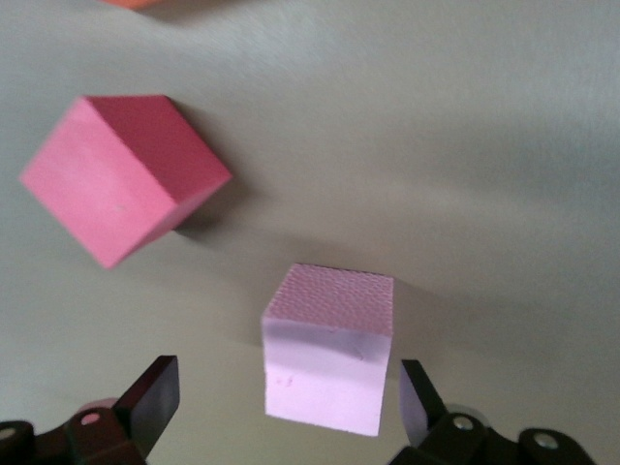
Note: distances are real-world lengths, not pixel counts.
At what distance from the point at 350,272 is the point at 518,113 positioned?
0.119 m

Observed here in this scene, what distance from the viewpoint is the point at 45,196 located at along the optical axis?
18.0cm

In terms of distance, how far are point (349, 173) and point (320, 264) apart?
2.32 inches

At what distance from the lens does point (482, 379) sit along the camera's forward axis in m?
0.233

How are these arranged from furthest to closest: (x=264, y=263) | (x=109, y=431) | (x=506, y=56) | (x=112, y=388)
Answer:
1. (x=112, y=388)
2. (x=264, y=263)
3. (x=506, y=56)
4. (x=109, y=431)

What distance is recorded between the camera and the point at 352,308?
0.187m

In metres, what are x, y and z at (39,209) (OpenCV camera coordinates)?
(-0.191, -0.019, 0.259)

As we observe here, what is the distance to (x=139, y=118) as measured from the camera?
0.178m

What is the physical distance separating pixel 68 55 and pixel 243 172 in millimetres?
121

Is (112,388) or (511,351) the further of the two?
(112,388)

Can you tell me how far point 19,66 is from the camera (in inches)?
8.75

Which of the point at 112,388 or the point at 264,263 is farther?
the point at 112,388

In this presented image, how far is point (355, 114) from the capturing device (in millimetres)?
192

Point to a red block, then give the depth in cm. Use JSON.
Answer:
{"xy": [122, 175], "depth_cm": 16.6}

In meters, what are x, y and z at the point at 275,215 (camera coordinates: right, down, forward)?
(-0.022, -0.012, 0.222)

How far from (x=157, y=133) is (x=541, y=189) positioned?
0.192m

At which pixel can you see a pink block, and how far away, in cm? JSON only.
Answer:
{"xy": [329, 363], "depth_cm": 17.8}

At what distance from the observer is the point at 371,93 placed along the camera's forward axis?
0.186 metres

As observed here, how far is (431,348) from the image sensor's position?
233 millimetres
